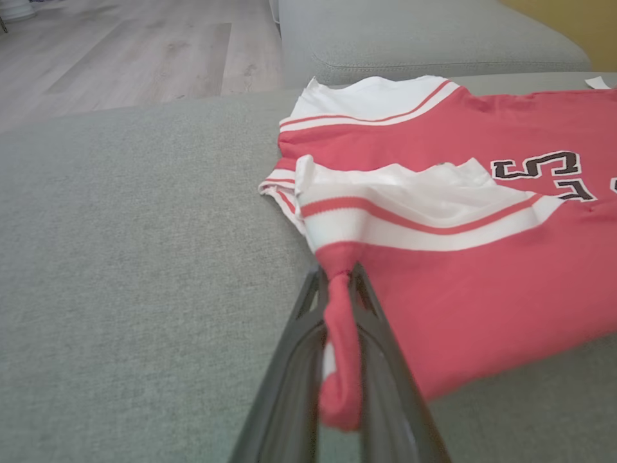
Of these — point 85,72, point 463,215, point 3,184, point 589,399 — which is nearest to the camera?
point 589,399

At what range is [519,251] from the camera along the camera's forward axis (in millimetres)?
143

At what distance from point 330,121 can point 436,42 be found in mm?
408

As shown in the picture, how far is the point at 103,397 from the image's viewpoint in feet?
0.417

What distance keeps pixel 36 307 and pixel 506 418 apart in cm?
21.8

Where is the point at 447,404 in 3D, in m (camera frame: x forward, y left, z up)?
(0.114, -0.054, -0.067)

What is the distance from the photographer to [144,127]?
29.4cm

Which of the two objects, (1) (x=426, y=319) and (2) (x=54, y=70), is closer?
(1) (x=426, y=319)

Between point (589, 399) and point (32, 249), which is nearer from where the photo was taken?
point (589, 399)

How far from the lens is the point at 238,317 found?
0.480 feet

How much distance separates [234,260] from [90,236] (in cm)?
9.1

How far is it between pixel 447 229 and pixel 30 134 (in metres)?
0.383

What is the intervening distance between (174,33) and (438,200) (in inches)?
85.00

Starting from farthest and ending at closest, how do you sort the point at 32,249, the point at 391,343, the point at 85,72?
the point at 85,72, the point at 32,249, the point at 391,343

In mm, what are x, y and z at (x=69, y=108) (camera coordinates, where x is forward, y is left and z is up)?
(1192, 862, 444)

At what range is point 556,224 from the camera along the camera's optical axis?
15.4cm

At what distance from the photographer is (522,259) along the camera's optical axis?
0.139 meters

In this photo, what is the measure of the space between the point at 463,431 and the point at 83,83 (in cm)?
173.6

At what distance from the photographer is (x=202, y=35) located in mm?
1794

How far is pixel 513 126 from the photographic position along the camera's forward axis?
23.6 cm

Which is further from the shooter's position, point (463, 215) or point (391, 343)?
point (463, 215)

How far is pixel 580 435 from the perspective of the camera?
103 millimetres

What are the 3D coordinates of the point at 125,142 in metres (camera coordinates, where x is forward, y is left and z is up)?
(0.274, 0.152, 0.074)
